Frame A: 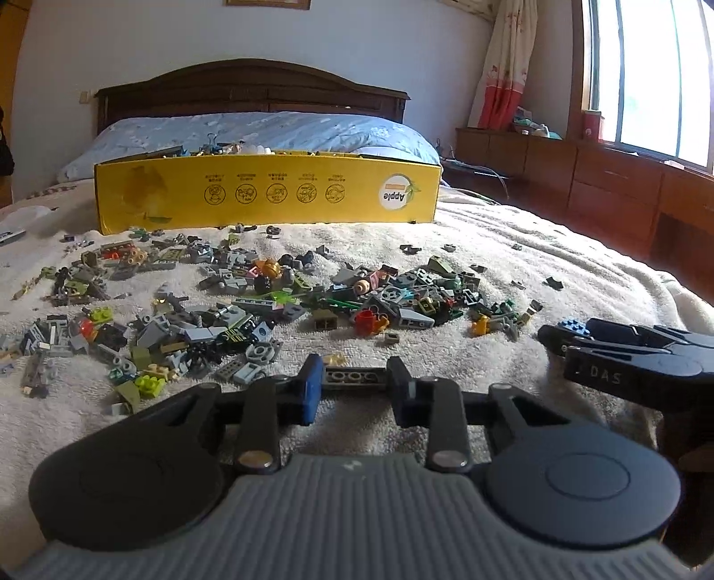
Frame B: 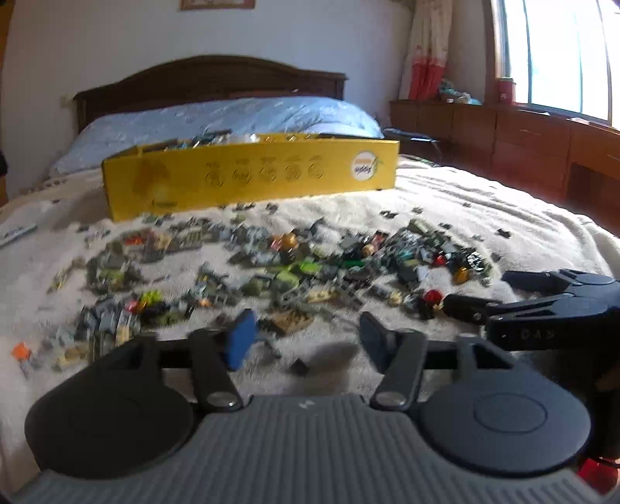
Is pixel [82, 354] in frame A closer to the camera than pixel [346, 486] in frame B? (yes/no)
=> no
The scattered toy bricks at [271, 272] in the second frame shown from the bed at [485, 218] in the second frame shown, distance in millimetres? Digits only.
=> 350
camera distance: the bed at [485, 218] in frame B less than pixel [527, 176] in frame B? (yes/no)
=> yes
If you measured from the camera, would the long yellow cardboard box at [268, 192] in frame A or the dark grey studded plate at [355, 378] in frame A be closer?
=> dark grey studded plate
